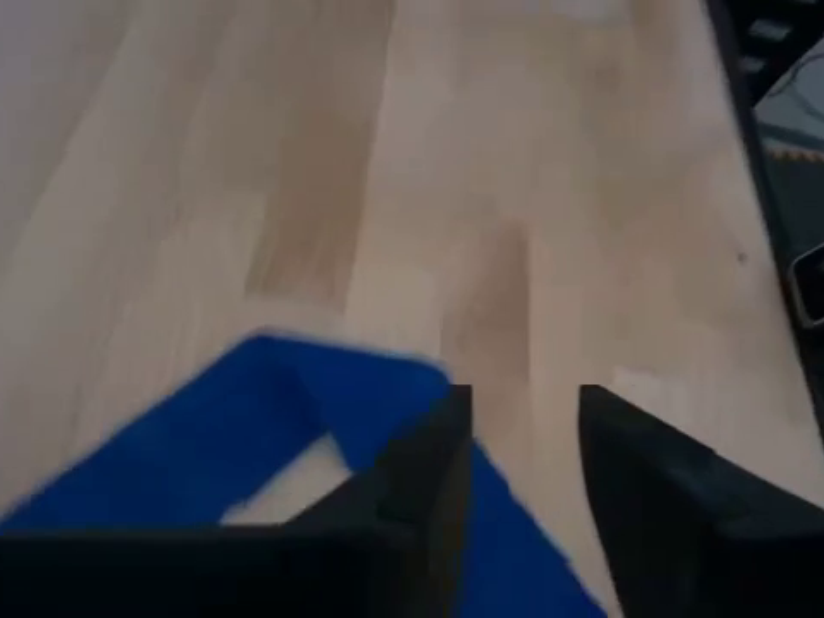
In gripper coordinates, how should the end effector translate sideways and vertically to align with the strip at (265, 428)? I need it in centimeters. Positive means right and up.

[-9.0, -5.8]

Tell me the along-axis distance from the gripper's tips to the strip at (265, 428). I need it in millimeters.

88

